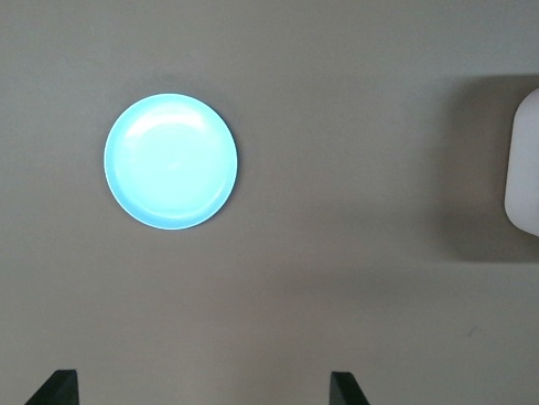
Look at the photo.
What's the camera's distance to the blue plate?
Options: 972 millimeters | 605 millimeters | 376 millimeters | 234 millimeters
605 millimeters
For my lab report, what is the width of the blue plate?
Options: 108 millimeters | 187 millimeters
187 millimeters
